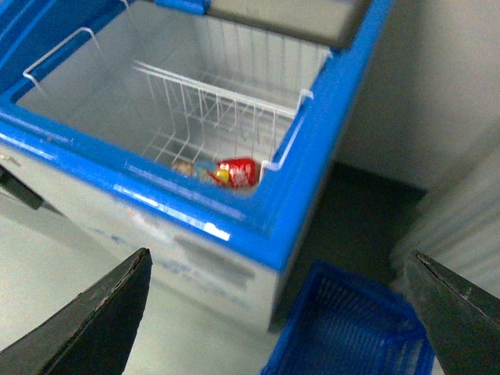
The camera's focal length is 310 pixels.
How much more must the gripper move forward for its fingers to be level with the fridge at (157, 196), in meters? 0.194
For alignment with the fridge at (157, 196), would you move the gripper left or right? left
